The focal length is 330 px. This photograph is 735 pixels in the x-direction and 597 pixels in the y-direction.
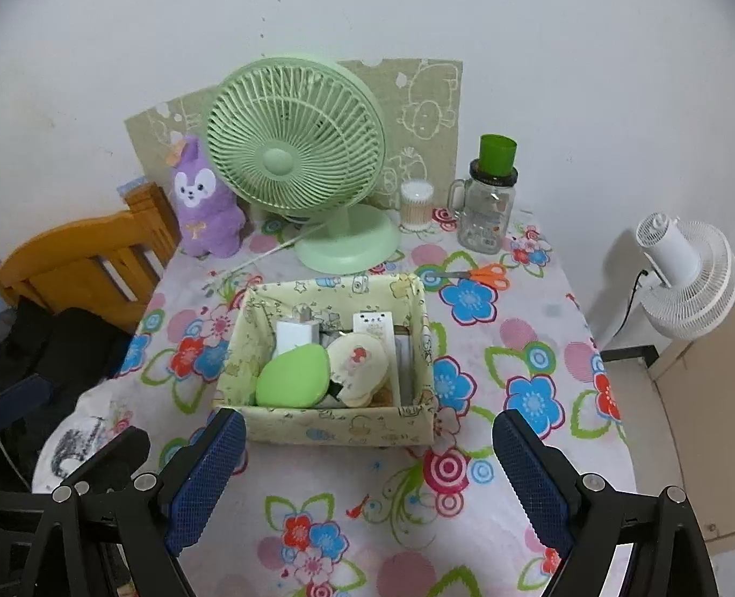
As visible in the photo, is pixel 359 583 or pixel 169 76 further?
pixel 169 76

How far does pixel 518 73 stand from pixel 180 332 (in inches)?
26.91

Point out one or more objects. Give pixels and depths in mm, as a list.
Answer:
- jar (487, 218): 461 mm
- round tin (358, 363): 319 mm
- box (336, 428): 274 mm
- green case (293, 376): 328 mm
- white plug (294, 337): 365 mm
- fan (296, 143): 303 mm

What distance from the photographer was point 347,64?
0.418m

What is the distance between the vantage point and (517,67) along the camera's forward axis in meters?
0.402

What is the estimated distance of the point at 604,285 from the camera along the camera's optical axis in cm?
76.7

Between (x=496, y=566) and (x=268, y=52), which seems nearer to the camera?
(x=496, y=566)

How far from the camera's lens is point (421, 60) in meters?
0.412

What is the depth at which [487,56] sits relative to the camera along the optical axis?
39.6 cm

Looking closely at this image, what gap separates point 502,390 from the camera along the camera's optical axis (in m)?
0.358

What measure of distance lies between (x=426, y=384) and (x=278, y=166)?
0.266m

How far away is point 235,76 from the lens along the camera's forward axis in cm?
26.4

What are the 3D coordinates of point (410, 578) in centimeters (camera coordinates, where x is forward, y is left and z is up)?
(23.0, -4.1, -26.5)

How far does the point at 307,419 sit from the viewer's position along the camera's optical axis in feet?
0.858

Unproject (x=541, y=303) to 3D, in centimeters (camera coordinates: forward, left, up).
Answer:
(44.1, -25.6, -0.4)

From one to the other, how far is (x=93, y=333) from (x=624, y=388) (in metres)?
1.929

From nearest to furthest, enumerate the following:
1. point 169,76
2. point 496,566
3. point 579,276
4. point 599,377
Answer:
point 496,566 < point 599,377 < point 169,76 < point 579,276

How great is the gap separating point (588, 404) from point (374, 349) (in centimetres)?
28.0
